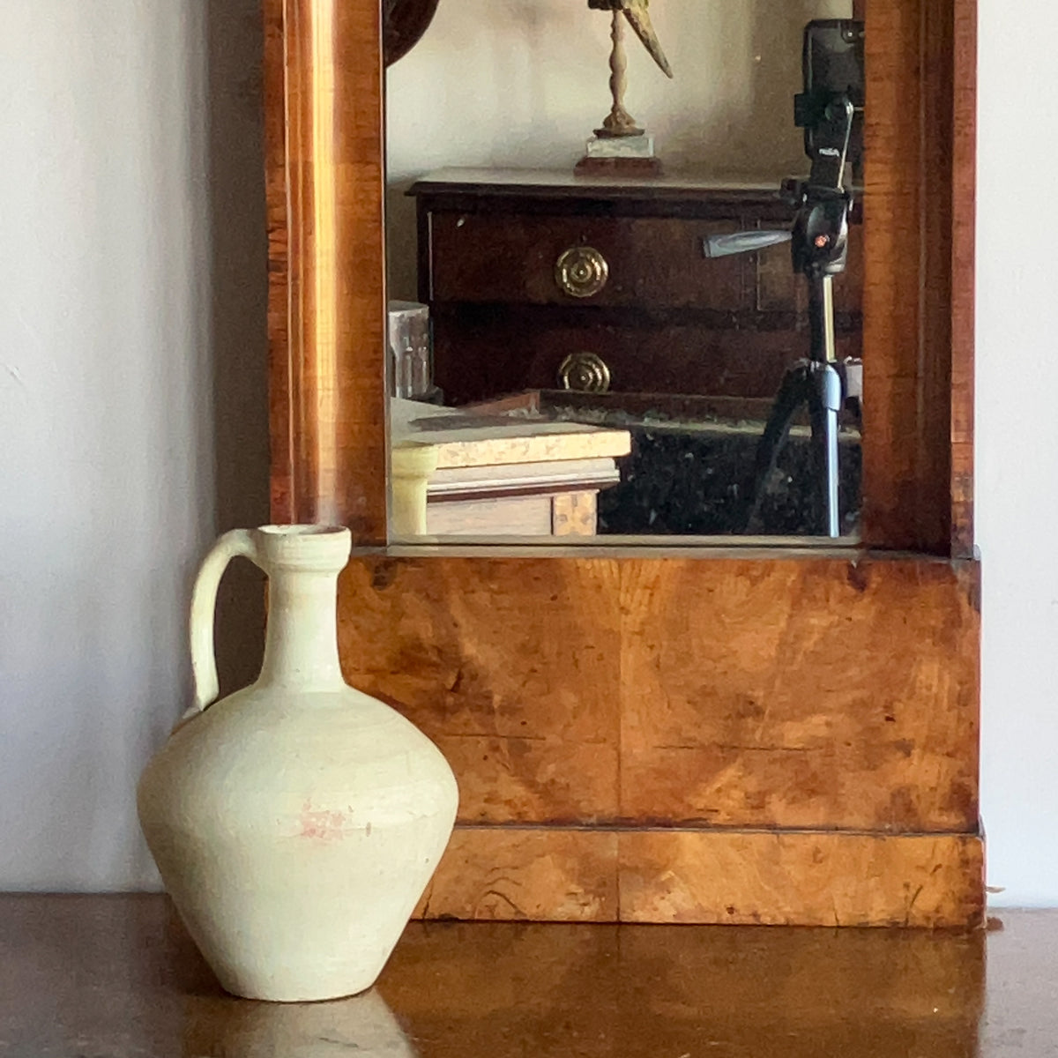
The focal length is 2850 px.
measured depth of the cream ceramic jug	1.5 m.
